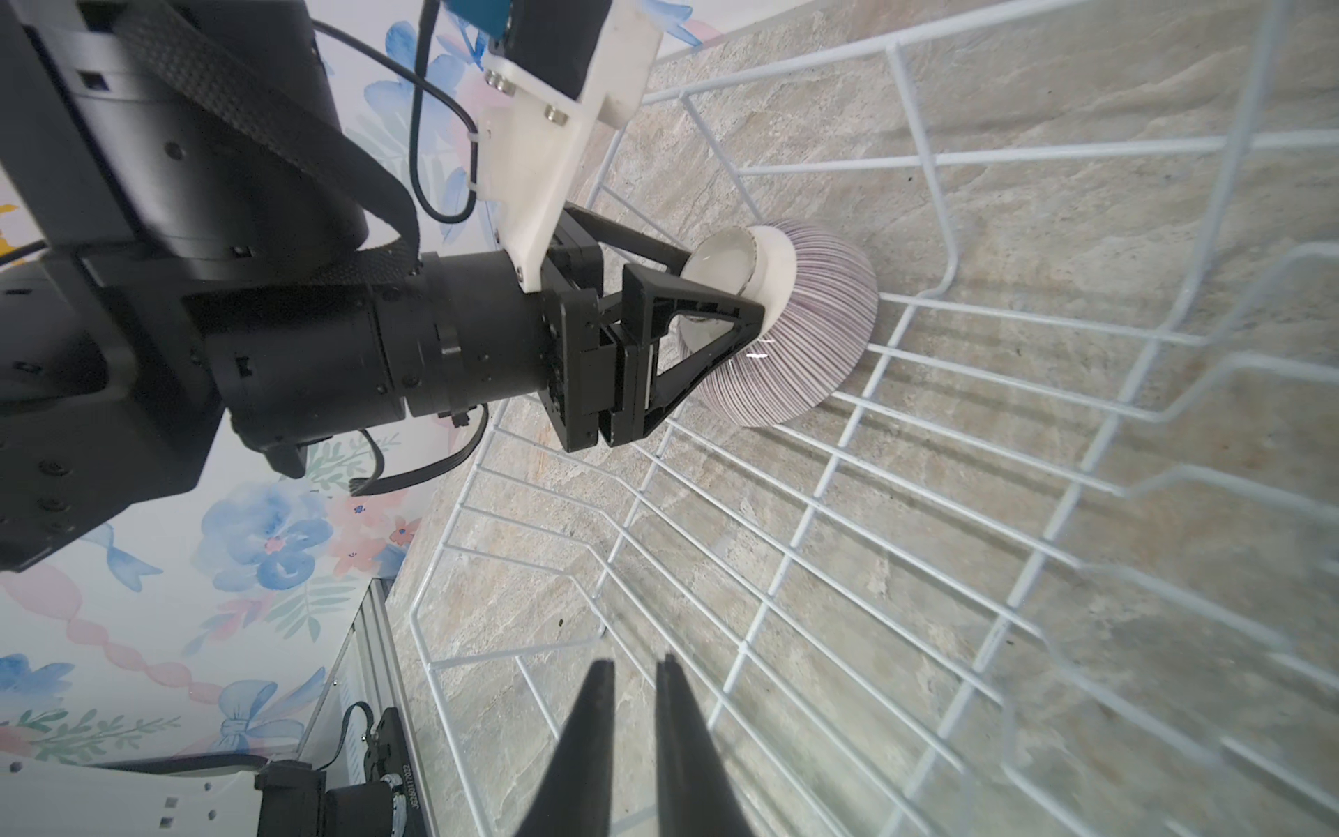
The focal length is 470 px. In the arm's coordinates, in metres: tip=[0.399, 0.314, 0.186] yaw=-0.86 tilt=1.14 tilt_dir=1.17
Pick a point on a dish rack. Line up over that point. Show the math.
Dish rack: pixel (881, 719)
Spot straight below the gripper: (896, 682)
Offset right in the picture ≈ -0.010 m
Offset up in the picture ≈ -0.014 m
Picture right, in the arm's axes = (cos(yaw), sin(yaw)) = (cos(-0.86), sin(-0.86)) = (0.652, -0.758)
Picture up, in the arm's axes = (-sin(yaw), cos(yaw)) = (0.758, 0.652)
Move = offset right × picture right + offset up × picture up = -0.010 × (0.652, -0.758) + (-0.014) × (0.758, 0.652) = (-0.017, -0.002) m
Goal = tip + move = (0.399, 0.314) + (-0.017, -0.002) = (0.382, 0.312) m
Distance to move = √((-0.017)² + (-0.002)²) = 0.017 m
Lined up already (within 0.02 m)? 0.017 < 0.02, so yes
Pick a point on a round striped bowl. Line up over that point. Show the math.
Round striped bowl: pixel (792, 367)
Spot straight below the gripper: (896, 682)
Offset right in the picture ≈ 0.002 m
Offset up in the picture ≈ 0.124 m
Picture right, in the arm's axes = (cos(yaw), sin(yaw)) = (cos(-0.86), sin(-0.86)) = (0.652, -0.758)
Picture up, in the arm's axes = (-sin(yaw), cos(yaw)) = (0.758, 0.652)
Move = offset right × picture right + offset up × picture up = 0.002 × (0.652, -0.758) + 0.124 × (0.758, 0.652) = (0.095, 0.079) m
Goal = tip + move = (0.399, 0.314) + (0.095, 0.079) = (0.494, 0.393) m
Distance to move = √(0.095² + 0.079²) = 0.124 m
Lined up already (within 0.02 m)? 0.124 ≥ 0.02, so no
